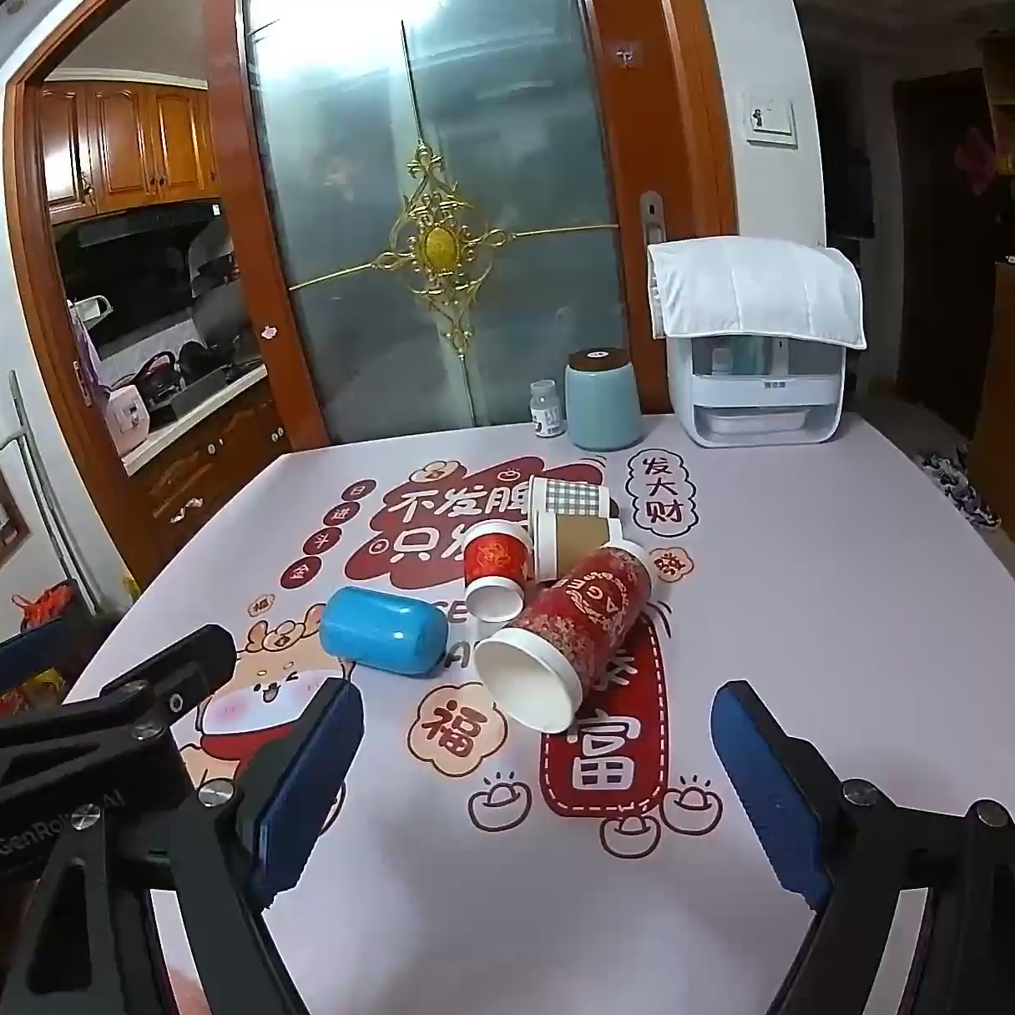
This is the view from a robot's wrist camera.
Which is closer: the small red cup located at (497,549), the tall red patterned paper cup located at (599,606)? The tall red patterned paper cup.
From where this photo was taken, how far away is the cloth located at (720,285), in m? 0.57 m.
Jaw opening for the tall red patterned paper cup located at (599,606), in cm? 7 cm.
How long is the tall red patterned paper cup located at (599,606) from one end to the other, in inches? 7 in.
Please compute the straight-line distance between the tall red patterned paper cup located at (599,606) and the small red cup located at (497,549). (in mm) 134 mm.
